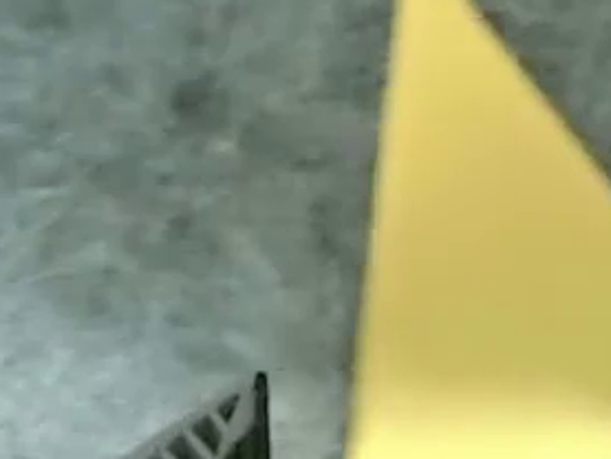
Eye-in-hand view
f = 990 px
1. Where along the depth axis is the surface at x=62, y=54, counting from the camera? Tell me briefly.
Around 123 millimetres.
2. Depth reading at the yellow triangle at pixel x=488, y=243? Tell me briefly.
112 millimetres or so.
3. Need depth of the surface at x=455, y=409 from the camera. Tell me briefly.
Roughly 118 millimetres.
4. The surface at x=95, y=279: more than 90 millimetres from the lens or not? Answer yes or no.
Yes
5. Tell me how far into the scene the surface at x=433, y=449 sits, measured from the camera. Tell me briefly.
Roughly 120 millimetres from the viewpoint.
